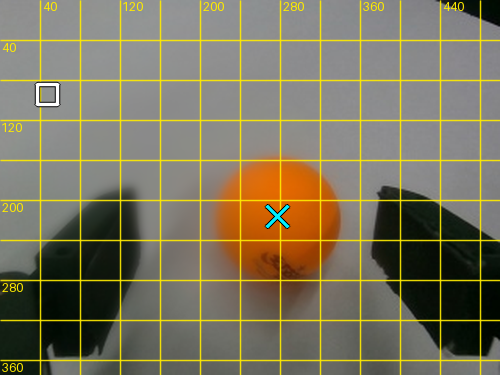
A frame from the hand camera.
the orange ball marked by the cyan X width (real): 37 mm
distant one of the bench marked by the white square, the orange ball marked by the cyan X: the bench
